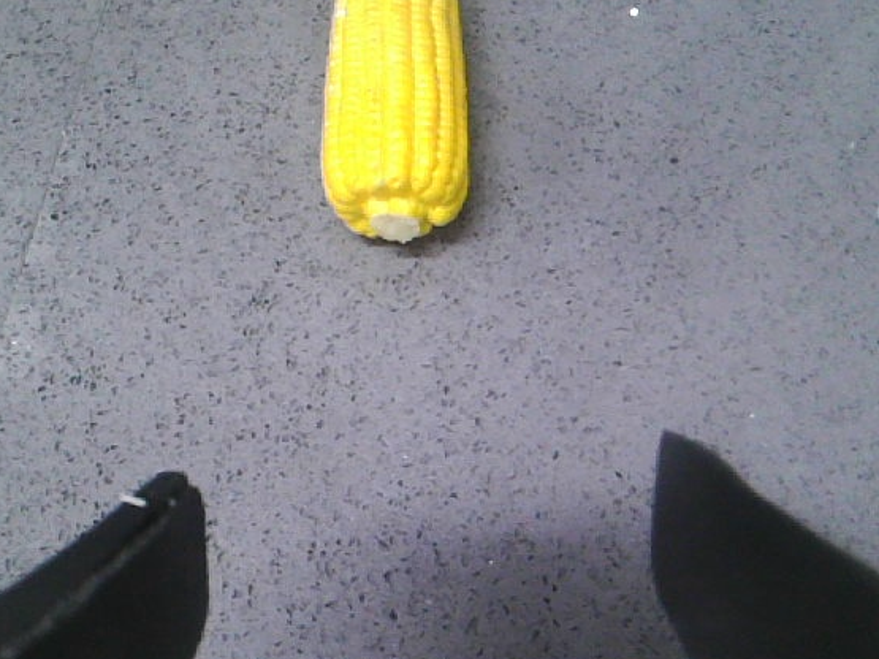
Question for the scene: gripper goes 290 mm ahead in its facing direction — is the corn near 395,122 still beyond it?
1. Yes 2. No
2. No
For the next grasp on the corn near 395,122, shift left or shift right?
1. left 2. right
1. left
